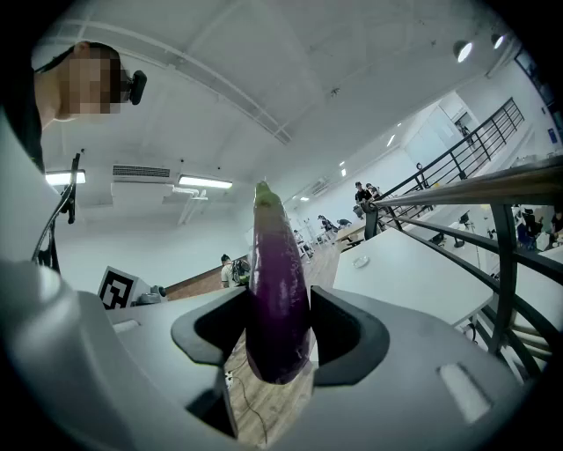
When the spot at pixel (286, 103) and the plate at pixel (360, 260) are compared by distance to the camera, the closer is the plate at pixel (360, 260).
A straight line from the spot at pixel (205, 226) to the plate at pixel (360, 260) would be 342 cm long.
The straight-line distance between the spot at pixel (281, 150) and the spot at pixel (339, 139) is 136 cm.
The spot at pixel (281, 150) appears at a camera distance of 304 cm.
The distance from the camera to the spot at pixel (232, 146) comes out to 232 cm.
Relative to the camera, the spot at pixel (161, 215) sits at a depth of 233 cm.
